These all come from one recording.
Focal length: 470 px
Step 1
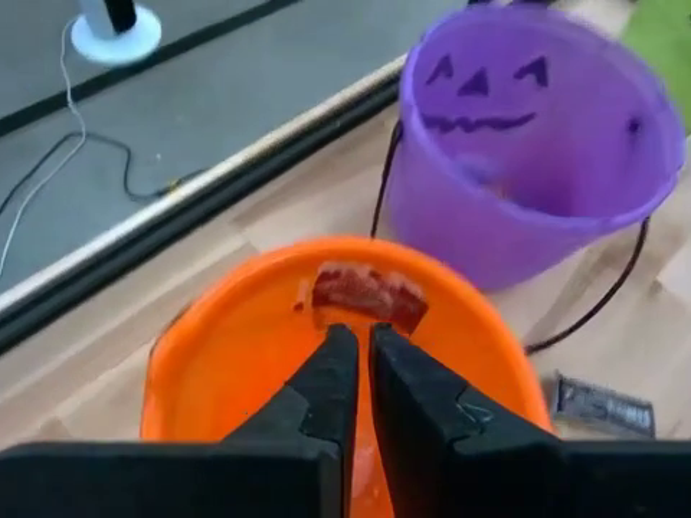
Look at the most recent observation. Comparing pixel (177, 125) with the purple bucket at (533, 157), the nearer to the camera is the purple bucket at (533, 157).
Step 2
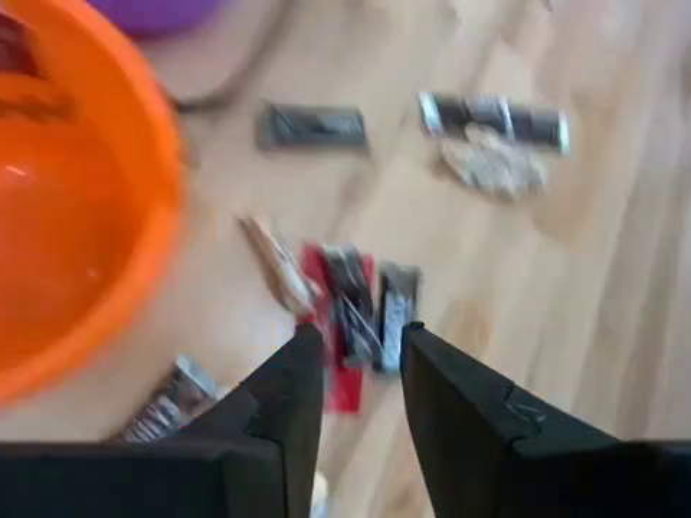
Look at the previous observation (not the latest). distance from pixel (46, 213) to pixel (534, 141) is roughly 1.32 meters
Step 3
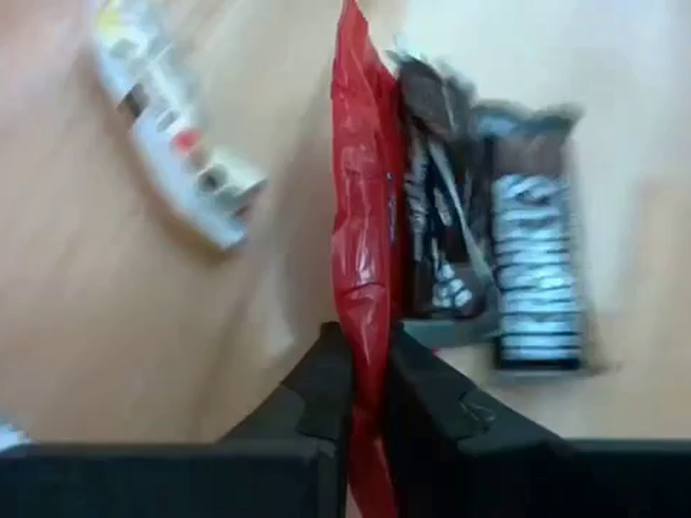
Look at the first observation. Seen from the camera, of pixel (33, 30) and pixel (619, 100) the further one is pixel (33, 30).
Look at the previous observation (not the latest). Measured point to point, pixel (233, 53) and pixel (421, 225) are 0.19 meters apart.
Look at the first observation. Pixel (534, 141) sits 0.40 meters from the camera.
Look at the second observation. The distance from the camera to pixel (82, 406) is 0.26 meters.
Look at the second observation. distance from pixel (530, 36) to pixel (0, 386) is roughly 0.48 meters
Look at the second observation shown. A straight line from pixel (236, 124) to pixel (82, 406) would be 0.21 meters long.
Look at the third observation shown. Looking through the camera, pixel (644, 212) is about 0.16 meters away.
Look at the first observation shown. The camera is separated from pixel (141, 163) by 1.38 meters.
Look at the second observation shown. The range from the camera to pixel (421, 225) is 0.36 meters.
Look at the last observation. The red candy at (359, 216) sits 0.10 meters from the camera.
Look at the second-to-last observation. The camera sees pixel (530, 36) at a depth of 0.44 meters.
